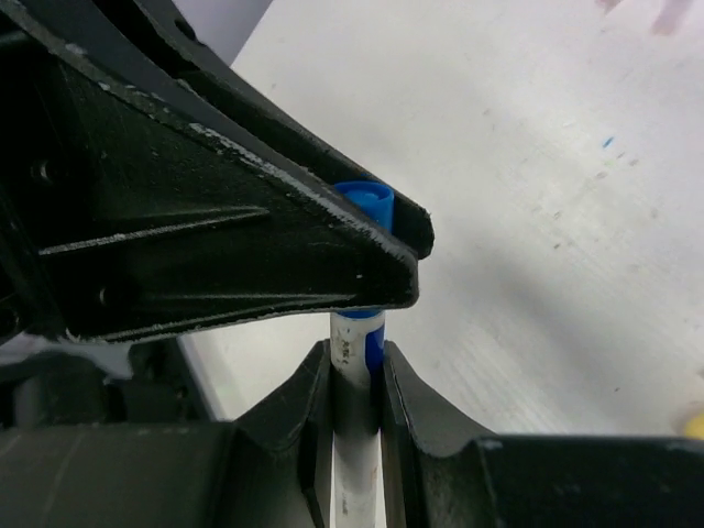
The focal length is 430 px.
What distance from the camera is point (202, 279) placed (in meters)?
0.096

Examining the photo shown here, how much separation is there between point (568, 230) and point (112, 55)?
0.233 metres

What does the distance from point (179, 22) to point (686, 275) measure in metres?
0.239

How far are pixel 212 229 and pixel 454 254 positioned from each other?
213 millimetres

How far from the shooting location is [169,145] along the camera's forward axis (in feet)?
0.266

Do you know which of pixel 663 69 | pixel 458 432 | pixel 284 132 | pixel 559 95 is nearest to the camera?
pixel 458 432

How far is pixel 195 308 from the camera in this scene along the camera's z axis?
0.326ft

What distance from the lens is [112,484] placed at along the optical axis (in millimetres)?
33

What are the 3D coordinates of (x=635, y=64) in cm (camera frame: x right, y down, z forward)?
(15.2, -11.5, 23.7)

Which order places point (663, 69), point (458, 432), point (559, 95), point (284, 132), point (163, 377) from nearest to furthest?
point (458, 432) < point (284, 132) < point (663, 69) < point (559, 95) < point (163, 377)

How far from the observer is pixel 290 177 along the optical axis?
0.082m

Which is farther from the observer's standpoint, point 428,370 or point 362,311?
point 428,370

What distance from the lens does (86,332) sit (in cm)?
9.8

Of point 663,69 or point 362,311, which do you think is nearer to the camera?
point 362,311

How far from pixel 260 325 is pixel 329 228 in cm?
30.7

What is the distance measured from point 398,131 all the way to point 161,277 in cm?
25.8

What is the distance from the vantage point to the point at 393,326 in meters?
0.299

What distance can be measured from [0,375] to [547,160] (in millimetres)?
384

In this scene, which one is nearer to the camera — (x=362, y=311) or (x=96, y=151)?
(x=96, y=151)

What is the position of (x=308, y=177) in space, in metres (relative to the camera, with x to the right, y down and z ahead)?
(-0.010, -0.019, 0.086)

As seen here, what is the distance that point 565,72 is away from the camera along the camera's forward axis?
258mm

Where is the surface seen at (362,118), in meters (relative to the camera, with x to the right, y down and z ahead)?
(0.001, -0.122, 0.344)

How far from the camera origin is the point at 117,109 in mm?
78
